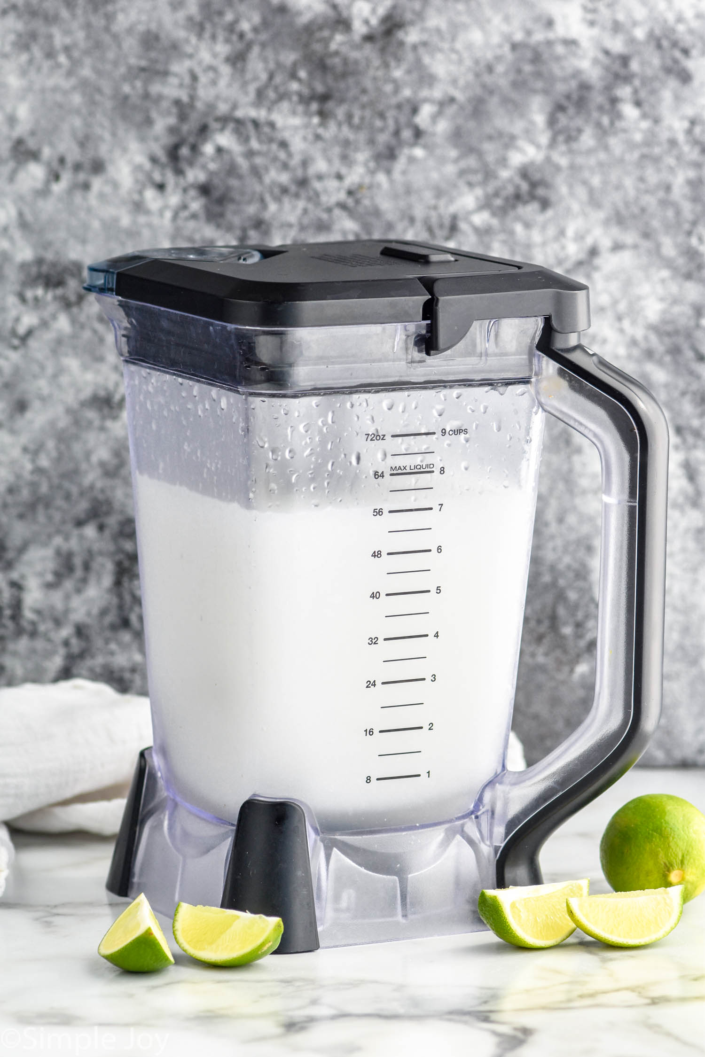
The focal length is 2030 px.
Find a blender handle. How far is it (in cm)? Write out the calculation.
Location: (618, 603)
Opposite edges: (538, 882), (627, 375)
Size in the image = √((627 - 538)² + (882 - 375)²) = 515 px
Actual size ≈ 20.6 cm
Depth = focal length · actual size / size in the image = 2030 · 20.6 / 515 = 81.2 cm
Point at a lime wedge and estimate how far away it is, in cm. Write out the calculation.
Location: (629, 915)
Opposite edges: (572, 920), (682, 910)
Size in the image = √((682 - 572)² + (920 - 910)²) = 110 px
Actual size ≈ 4.5 cm
Depth = focal length · actual size / size in the image = 2030 · 4.5 / 110 = 83.0 cm
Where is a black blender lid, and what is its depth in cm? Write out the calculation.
Location: (342, 286)
Opposite edges: (89, 274), (588, 295)
Size in the image = √((588 - 89)² + (295 - 274)²) = 499 px
Actual size ≈ 19.3 cm
Depth = focal length · actual size / size in the image = 2030 · 19.3 / 499 = 78.5 cm
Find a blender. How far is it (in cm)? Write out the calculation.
Location: (366, 578)
Opposite edges: (350, 943), (371, 245)
Size in the image = √((371 - 350)² + (943 - 245)²) = 698 px
Actual size ≈ 27.8 cm
Depth = focal length · actual size / size in the image = 2030 · 27.8 / 698 = 80.9 cm
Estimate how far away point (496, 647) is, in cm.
83.4
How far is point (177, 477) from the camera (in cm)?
82.4
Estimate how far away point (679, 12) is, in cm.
102.0
